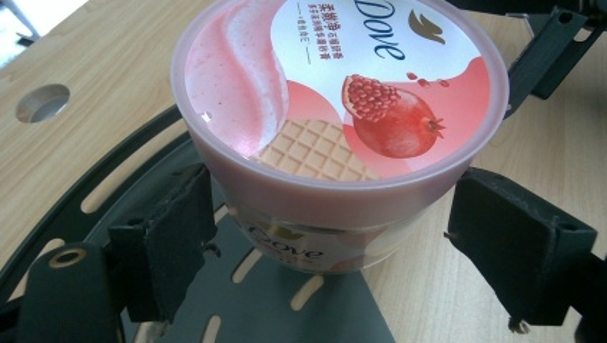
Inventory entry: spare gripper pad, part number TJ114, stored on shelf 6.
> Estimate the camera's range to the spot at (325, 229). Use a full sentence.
The camera is separated from the spot at (325, 229) by 7.8 cm.
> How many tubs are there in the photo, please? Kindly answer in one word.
One
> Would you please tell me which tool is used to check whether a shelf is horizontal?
A spirit level
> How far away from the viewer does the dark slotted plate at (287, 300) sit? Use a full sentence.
Seen from the camera, the dark slotted plate at (287, 300) lies at a depth of 18.5 cm.
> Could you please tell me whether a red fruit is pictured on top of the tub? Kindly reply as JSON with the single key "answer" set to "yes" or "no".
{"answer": "yes"}
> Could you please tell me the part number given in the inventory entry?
The part number is TJ114.
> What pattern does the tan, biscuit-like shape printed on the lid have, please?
A waffle-like grid
